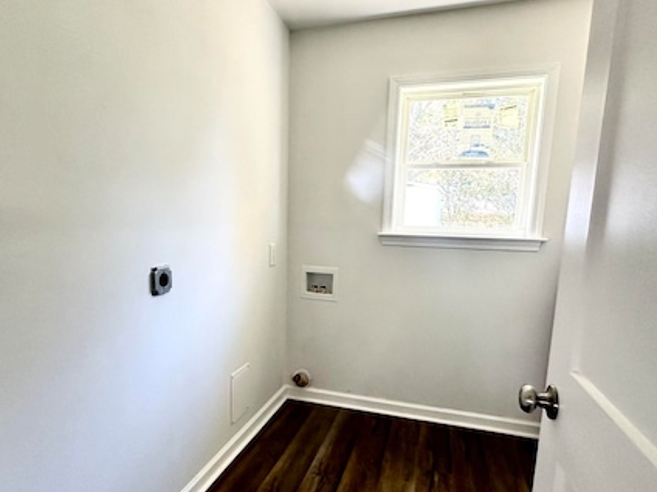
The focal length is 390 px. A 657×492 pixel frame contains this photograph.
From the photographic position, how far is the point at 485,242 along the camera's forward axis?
7.46 ft

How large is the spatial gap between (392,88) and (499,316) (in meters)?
1.47

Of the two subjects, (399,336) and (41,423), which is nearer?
(41,423)

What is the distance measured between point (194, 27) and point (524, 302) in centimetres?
213

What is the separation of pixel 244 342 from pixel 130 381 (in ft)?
2.75

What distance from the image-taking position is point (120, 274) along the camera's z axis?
1209 millimetres

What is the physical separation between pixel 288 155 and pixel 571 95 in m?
1.57

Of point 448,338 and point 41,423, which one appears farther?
point 448,338

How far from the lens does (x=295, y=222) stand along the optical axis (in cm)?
258

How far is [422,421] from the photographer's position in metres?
2.40

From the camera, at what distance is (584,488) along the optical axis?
2.08 ft

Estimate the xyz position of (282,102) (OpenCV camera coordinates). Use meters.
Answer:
(-0.29, -0.86, 2.47)

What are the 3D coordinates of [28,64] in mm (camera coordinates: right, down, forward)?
(-721, -430, 939)

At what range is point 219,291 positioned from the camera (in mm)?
1797

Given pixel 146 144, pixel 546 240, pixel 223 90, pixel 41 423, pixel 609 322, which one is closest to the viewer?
pixel 609 322

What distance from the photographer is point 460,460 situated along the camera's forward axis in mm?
2019

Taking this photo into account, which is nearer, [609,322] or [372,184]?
[609,322]

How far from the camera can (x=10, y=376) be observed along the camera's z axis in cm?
87

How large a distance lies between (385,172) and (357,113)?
0.39 meters

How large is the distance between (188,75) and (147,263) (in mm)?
759

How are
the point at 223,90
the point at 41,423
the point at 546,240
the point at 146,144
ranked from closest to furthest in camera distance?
1. the point at 41,423
2. the point at 146,144
3. the point at 223,90
4. the point at 546,240

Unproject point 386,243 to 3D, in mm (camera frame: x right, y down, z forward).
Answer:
(350, 1, 2434)

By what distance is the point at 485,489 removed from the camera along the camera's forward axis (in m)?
1.80
